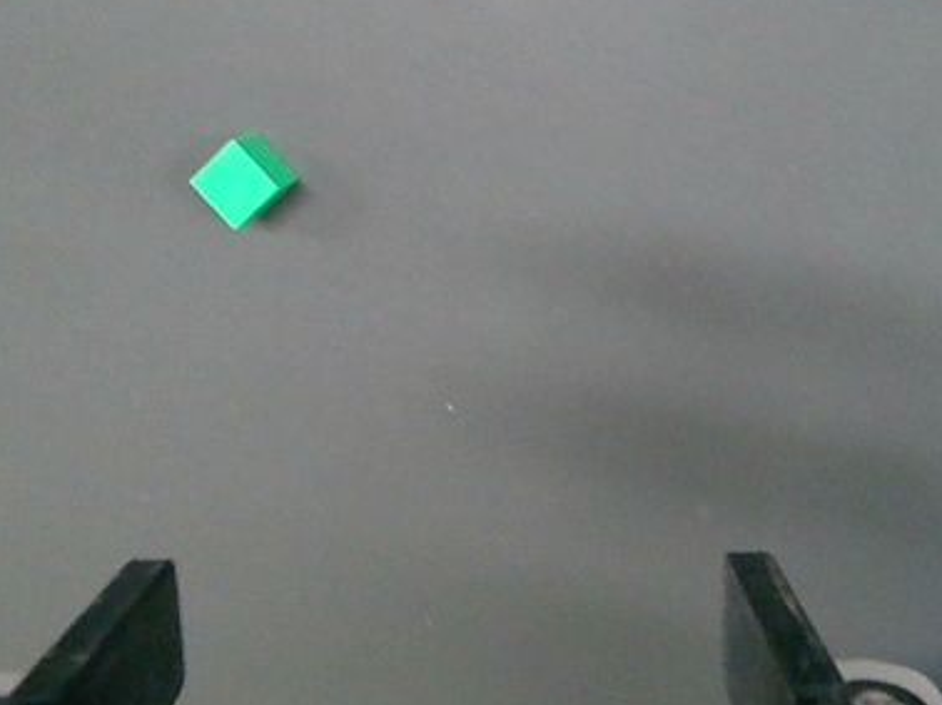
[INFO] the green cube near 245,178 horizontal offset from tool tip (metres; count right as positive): -0.140
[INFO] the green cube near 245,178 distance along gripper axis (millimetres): 377
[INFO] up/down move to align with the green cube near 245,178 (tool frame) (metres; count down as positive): -0.073
